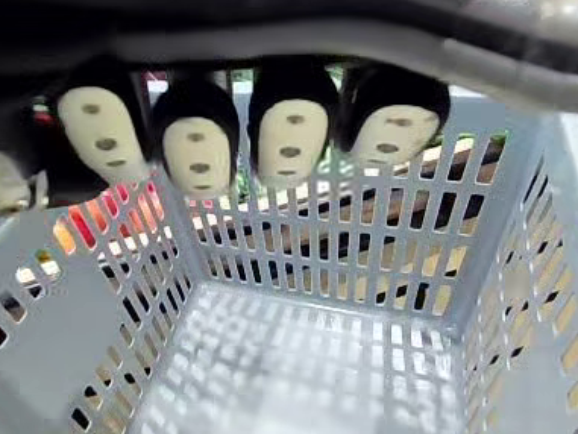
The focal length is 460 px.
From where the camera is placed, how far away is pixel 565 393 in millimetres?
178

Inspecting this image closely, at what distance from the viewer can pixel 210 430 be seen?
0.327 m

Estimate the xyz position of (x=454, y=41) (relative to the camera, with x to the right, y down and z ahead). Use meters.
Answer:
(0.021, -0.023, 0.065)

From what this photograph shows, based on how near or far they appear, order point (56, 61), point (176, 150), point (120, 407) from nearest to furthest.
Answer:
point (56, 61), point (176, 150), point (120, 407)

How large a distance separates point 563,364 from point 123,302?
228 mm

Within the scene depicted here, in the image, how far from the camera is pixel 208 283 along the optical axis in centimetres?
41.4

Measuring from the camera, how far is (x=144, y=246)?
12.60 inches

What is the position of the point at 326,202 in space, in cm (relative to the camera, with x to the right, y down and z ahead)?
(2.9, -1.2, 38.4)

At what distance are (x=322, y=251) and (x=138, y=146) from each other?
34.7cm

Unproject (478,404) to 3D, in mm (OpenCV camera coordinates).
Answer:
(111, 112, 311)

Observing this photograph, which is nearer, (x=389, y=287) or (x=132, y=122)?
(x=132, y=122)

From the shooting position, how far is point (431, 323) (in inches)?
14.92

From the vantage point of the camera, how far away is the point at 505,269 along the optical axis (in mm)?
281

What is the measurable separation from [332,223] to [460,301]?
3.87 inches

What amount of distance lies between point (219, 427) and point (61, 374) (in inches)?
5.35

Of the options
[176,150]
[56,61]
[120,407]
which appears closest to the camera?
[56,61]

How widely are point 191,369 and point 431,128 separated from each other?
1.064ft

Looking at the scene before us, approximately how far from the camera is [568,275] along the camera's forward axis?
0.200 meters

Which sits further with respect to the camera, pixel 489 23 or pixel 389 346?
pixel 389 346

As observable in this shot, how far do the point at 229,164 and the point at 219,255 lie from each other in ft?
1.016

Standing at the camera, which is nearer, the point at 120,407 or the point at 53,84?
the point at 53,84

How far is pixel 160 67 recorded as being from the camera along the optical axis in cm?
7.0

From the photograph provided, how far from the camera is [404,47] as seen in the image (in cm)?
6.6
